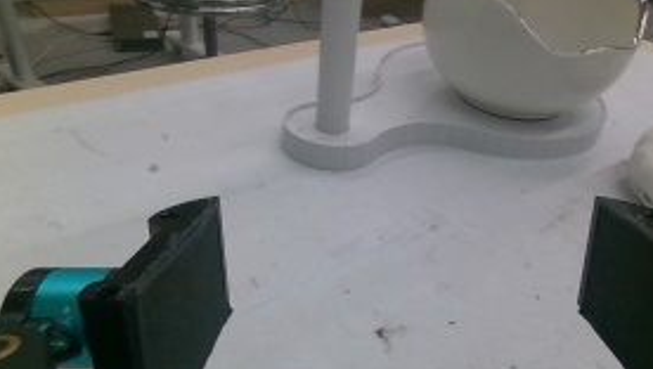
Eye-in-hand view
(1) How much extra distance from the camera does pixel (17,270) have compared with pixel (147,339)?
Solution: Roughly 146 millimetres.
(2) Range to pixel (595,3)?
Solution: Roughly 345 millimetres.
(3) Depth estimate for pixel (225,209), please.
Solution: Roughly 259 millimetres.
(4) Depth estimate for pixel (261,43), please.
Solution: Roughly 2262 millimetres.
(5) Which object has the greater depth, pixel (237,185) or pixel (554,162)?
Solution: Pixel (554,162).
